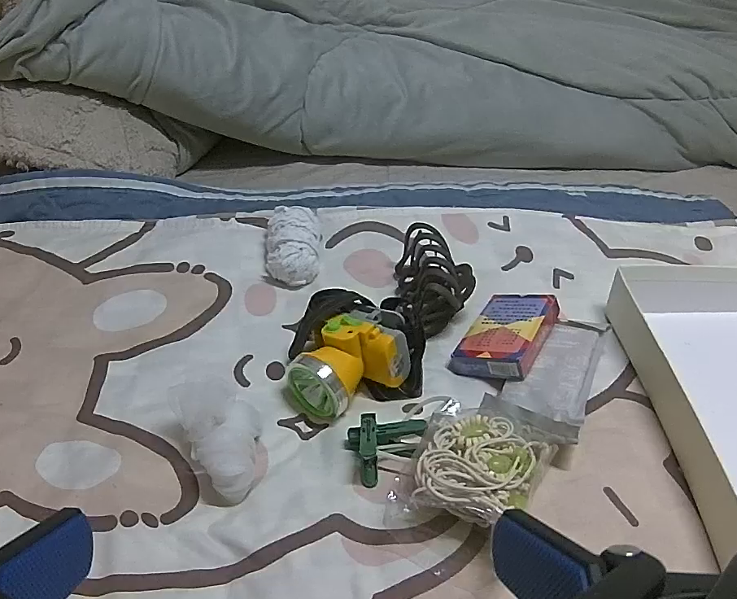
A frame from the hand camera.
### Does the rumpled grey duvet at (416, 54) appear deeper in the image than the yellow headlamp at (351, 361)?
yep

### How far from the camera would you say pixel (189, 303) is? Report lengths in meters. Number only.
0.502

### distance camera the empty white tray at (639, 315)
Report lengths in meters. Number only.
0.458

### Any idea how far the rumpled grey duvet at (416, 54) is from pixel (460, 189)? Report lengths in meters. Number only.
0.213

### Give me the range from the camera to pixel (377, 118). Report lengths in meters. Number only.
0.723

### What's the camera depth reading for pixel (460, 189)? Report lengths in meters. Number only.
0.688

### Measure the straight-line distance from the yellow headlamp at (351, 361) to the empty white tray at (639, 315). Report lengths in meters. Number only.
0.238

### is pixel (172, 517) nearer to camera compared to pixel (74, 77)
yep

